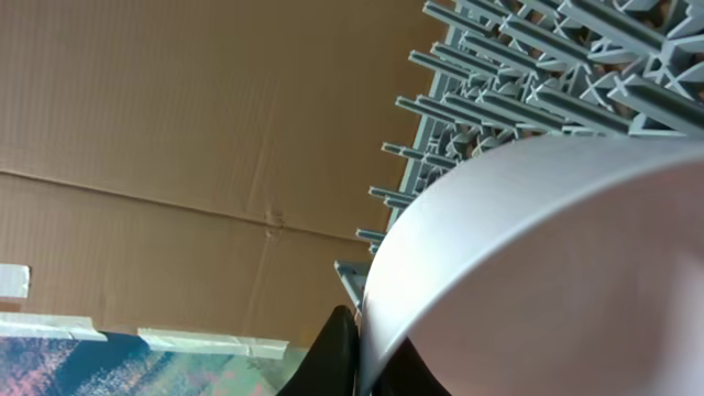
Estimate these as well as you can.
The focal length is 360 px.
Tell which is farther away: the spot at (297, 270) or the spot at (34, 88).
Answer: The spot at (297, 270)
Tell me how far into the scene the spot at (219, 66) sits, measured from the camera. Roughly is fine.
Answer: 46 cm
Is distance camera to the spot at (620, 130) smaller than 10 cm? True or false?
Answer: False
